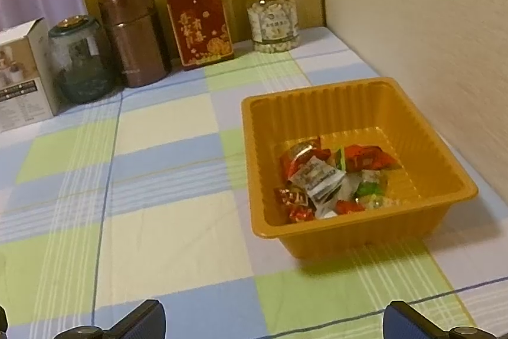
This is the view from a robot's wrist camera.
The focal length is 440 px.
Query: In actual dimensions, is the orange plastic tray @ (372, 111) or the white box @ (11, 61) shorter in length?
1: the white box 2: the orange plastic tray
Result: 1: the white box
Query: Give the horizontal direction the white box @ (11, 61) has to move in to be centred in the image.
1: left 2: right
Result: 2: right
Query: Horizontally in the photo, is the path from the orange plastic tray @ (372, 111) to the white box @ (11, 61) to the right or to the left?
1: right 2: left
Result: 2: left
